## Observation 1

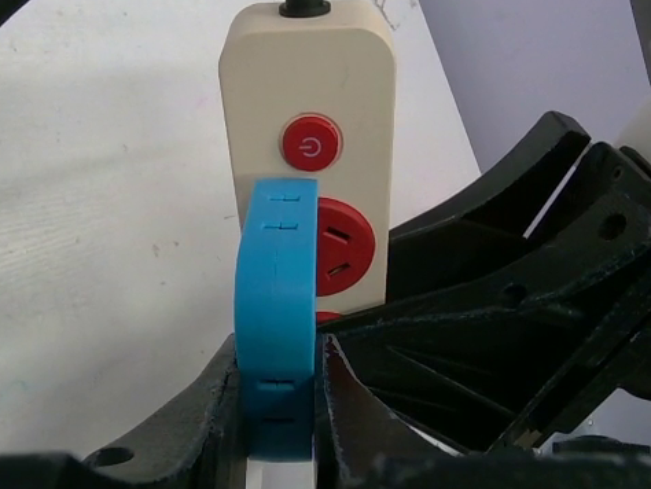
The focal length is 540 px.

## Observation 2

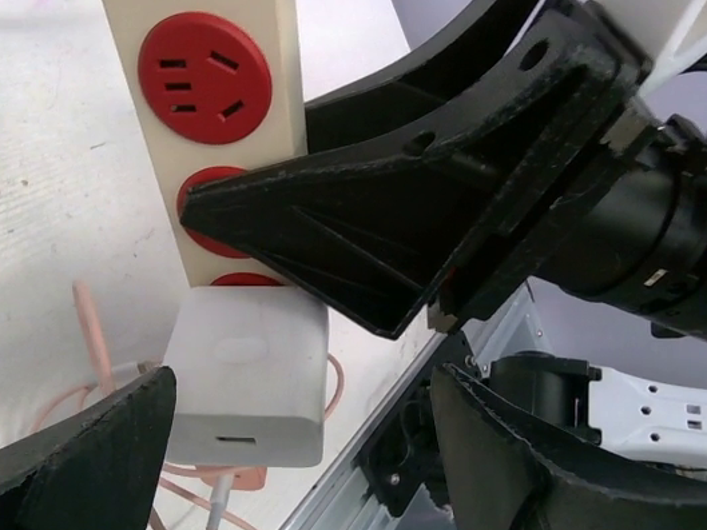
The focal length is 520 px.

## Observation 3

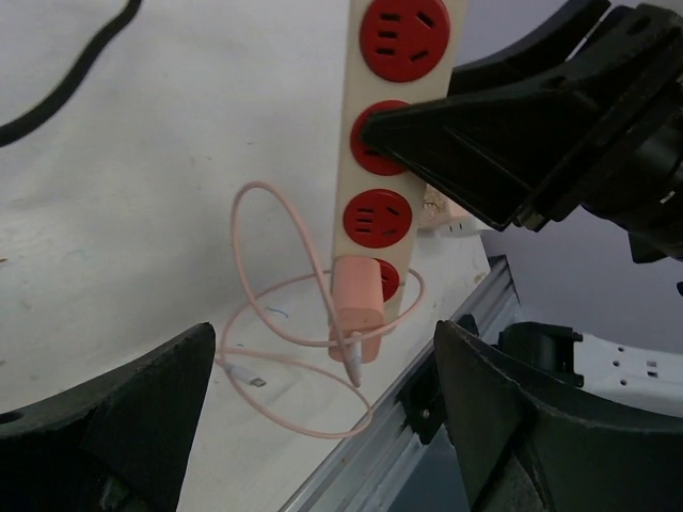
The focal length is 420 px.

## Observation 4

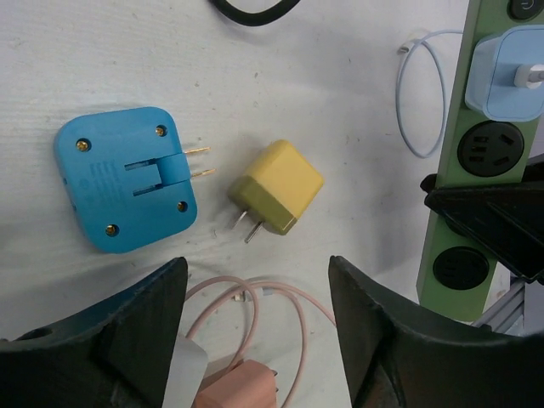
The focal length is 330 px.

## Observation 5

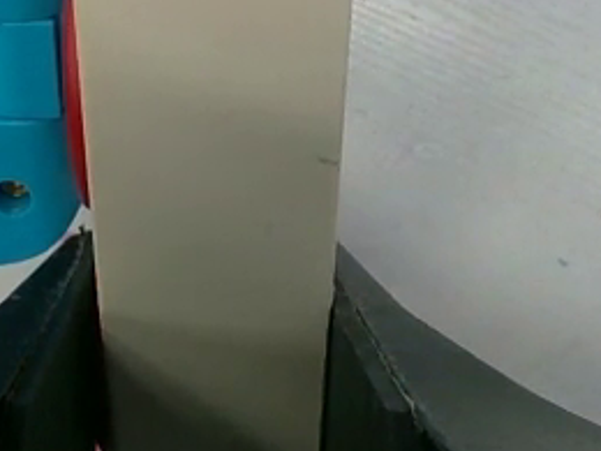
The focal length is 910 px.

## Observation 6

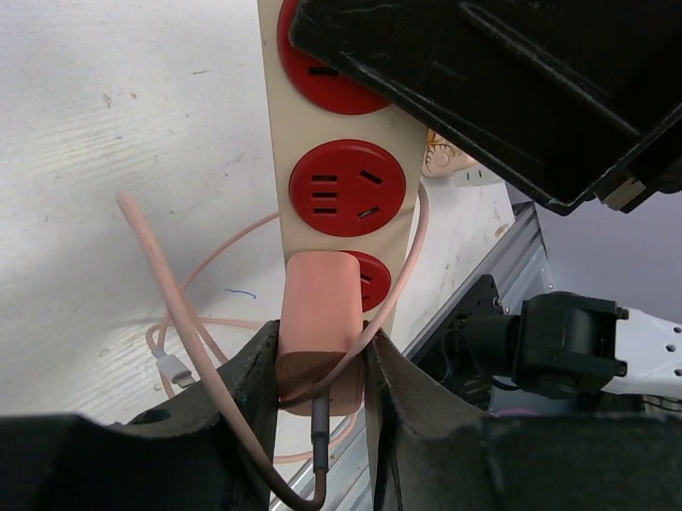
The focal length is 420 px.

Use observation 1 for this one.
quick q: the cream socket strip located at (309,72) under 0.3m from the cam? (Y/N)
Y.
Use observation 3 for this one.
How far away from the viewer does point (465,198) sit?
Roughly 0.195m.
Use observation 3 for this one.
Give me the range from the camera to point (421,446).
Roughly 0.454m.
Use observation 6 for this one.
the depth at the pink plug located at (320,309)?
Roughly 0.130m.
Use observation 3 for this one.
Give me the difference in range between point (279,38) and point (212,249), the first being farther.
Roughly 0.091m.
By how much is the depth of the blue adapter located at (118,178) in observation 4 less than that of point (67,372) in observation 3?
0.076m.
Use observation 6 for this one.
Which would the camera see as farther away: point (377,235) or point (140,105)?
Point (140,105).
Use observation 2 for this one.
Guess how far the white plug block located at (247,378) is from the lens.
Roughly 0.158m.
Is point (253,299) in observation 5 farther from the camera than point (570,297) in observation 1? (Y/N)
N.
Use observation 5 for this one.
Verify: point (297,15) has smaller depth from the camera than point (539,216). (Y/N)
Y.
